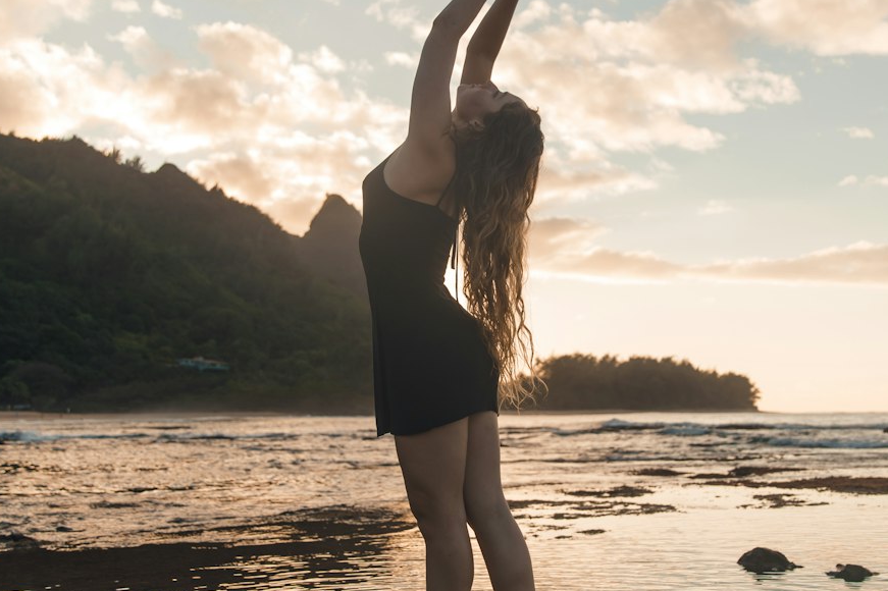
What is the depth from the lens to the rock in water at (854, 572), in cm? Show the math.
Edges: (826, 572), (874, 574)
Physical span parallel to the image plane ≈ 23.5 cm
Apparent span = √((874 - 826)² + (574 - 572)²) = 48 px
Focal length ≈ 1010 px
Depth = focal length × physical span / apparent span = 1010 × 23.5 / 48 = 494.5 cm
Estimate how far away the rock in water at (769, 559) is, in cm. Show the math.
Edges: (738, 565), (792, 561)
Physical span parallel to the image plane ≈ 28.2 cm
Apparent span = √((792 - 738)² + (565 - 561)²) = 54 px
Depth = focal length × physical span / apparent span = 1010 × 28.2 / 54 = 527.4 cm
